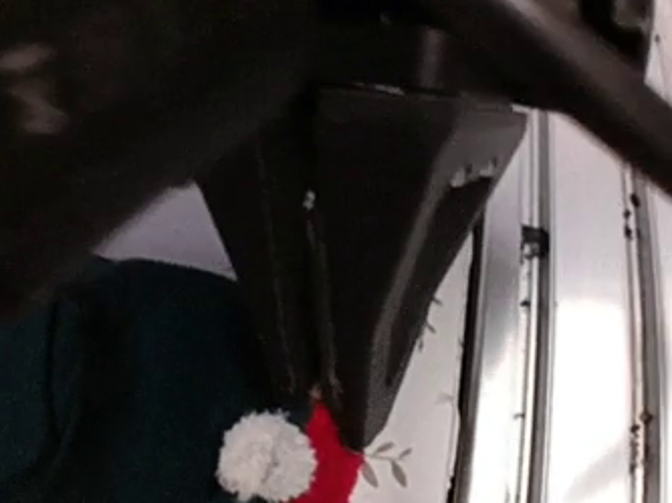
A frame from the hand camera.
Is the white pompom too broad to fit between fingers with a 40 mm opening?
no
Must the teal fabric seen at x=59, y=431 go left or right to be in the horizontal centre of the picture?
right
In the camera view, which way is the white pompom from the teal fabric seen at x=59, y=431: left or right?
right
